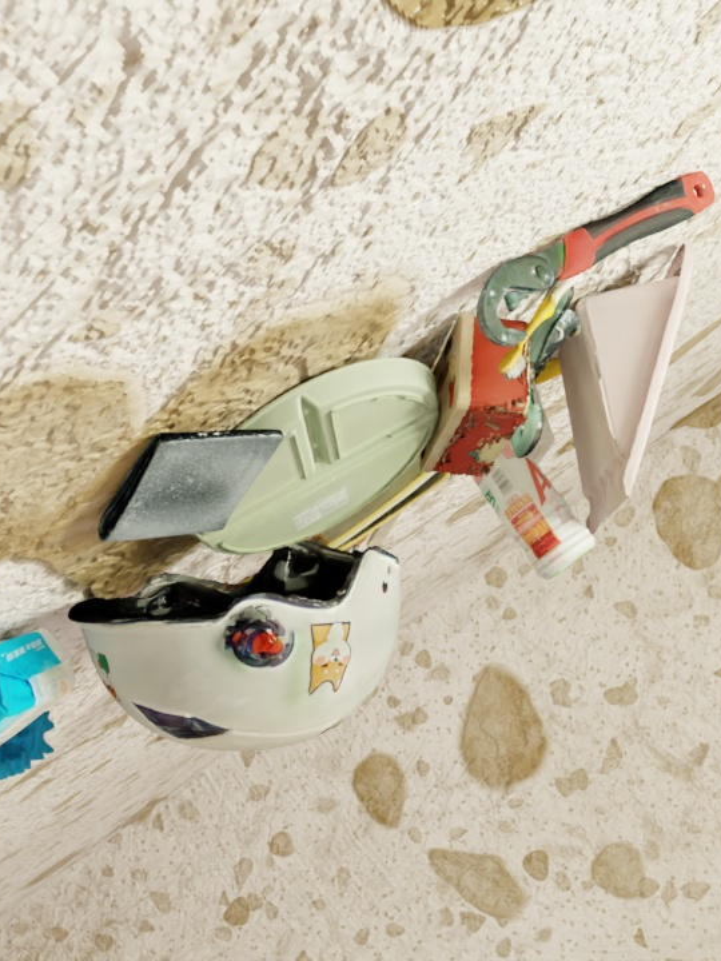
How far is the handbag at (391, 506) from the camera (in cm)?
125.2
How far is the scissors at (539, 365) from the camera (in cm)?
105.4
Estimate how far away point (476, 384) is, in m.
0.981
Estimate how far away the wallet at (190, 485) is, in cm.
83.8
